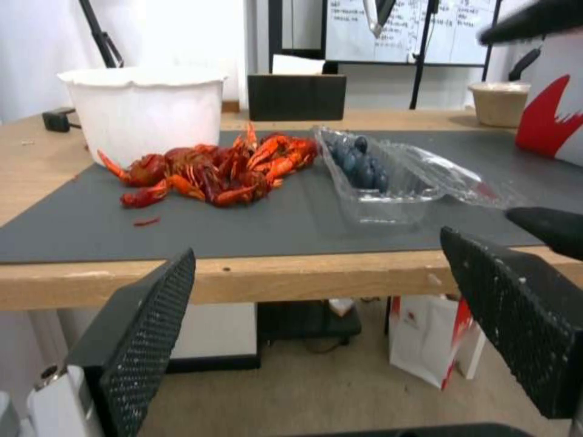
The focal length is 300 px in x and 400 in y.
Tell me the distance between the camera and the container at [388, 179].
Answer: about 14.6 in
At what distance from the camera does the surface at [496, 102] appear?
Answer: about 26.4 in
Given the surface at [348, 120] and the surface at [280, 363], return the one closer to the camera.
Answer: the surface at [348, 120]
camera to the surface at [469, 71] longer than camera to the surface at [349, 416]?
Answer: yep
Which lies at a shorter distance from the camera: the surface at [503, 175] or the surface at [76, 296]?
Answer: the surface at [76, 296]
